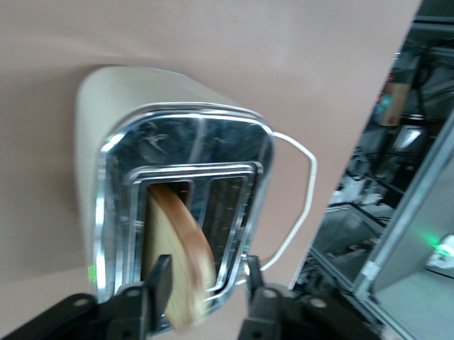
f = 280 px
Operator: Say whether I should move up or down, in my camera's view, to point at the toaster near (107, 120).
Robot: Up
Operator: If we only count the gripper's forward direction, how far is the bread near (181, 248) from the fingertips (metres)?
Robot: 0.020 meters
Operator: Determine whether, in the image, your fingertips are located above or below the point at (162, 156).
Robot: Below
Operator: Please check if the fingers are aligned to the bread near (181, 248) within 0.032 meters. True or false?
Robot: True
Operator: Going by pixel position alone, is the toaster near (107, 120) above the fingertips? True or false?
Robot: True
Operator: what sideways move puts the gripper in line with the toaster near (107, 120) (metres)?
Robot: Left: 0.072 meters
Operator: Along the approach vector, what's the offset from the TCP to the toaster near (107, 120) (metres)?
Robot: 0.034 meters
